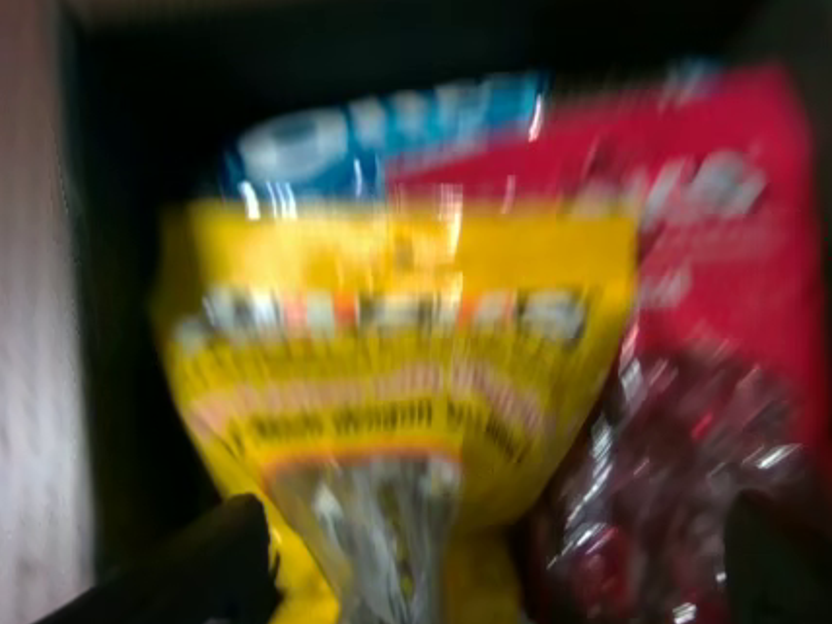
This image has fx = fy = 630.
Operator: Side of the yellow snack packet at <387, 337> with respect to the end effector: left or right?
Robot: Left.
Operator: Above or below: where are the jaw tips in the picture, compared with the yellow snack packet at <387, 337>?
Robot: Below.
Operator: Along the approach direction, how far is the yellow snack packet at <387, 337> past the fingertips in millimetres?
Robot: 40 mm.
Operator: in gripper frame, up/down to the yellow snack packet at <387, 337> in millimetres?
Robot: Up by 15 mm.
